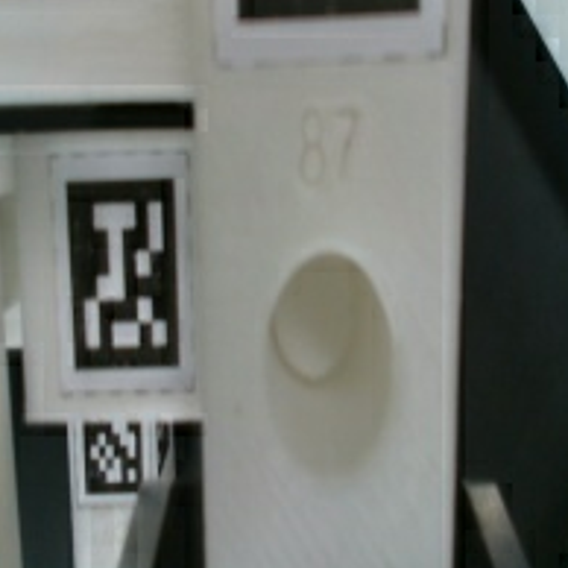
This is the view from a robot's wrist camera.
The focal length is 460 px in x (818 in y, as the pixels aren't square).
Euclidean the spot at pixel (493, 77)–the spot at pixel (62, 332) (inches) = 5.7
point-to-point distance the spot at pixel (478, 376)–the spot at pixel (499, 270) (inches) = 0.9
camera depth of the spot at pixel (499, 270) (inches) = 6.6
